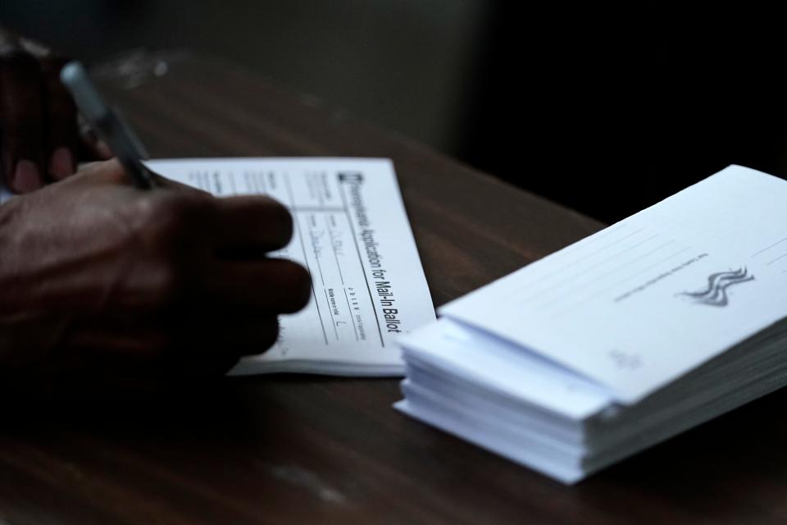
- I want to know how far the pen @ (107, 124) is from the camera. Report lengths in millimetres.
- 1028 mm
